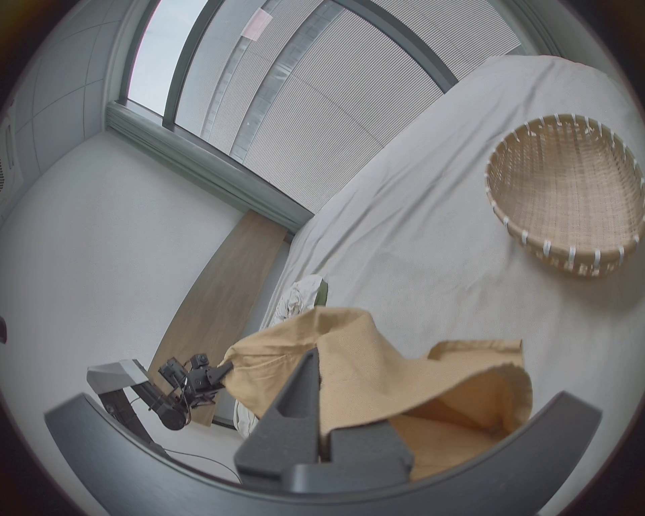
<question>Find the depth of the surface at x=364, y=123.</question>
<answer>Roughly 921 mm.</answer>
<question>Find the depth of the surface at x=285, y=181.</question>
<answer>Roughly 1305 mm.</answer>
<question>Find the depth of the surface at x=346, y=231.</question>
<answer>Roughly 692 mm.</answer>
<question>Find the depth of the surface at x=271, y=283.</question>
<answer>Roughly 1225 mm.</answer>
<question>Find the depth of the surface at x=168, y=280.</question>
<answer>Roughly 839 mm.</answer>
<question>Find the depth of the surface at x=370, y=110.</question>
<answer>Roughly 857 mm.</answer>
